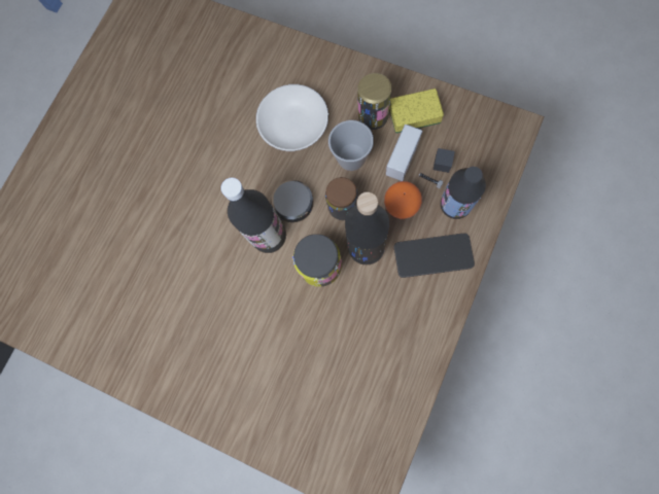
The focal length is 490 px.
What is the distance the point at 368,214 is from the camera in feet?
2.418

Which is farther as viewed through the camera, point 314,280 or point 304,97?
point 304,97

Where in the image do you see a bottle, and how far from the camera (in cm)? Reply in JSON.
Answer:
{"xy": [367, 230], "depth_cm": 79.8}

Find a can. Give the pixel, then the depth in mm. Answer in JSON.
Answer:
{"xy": [292, 201], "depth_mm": 1016}

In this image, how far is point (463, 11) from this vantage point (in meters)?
1.812

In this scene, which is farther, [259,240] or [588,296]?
[588,296]

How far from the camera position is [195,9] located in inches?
46.29

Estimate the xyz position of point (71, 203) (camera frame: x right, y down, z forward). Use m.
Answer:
(-0.568, -0.096, 1.087)

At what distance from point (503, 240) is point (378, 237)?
3.060ft

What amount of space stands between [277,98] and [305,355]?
55.6cm

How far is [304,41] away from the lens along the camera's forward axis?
113.6 cm

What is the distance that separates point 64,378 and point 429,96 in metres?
1.432

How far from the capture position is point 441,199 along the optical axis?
40.03 inches

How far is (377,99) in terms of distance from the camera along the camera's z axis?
3.144 ft

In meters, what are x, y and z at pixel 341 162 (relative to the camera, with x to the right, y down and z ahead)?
(0.024, -0.172, 1.001)

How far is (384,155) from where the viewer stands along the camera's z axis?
3.482 feet

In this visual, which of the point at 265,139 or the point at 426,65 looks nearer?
the point at 265,139

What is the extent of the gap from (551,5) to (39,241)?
1825mm

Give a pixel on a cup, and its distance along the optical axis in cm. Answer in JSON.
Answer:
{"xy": [350, 144], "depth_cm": 106.8}

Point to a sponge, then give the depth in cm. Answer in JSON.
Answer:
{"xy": [416, 110], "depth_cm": 104.0}

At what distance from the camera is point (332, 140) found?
1004mm
